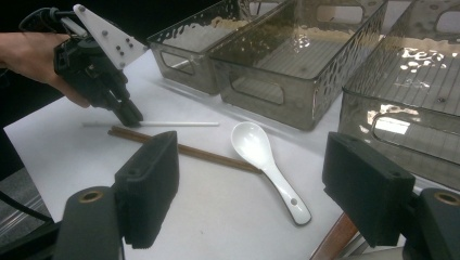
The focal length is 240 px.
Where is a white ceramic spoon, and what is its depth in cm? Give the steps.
Location: (260, 152)
Endpoints: (237, 124), (310, 217)
Span in pixels = sqrt((310 - 237)^2 + (217 - 124)^2) = 118 px
True span ≈ 13.2 cm
Depth = focal length * true span / span in pixels = 240 * 13.2 / 118 = 26.8 cm
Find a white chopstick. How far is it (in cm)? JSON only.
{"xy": [179, 124], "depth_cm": 35.0}
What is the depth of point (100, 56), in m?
0.276
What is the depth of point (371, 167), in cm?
7.2
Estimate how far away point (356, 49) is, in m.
0.311
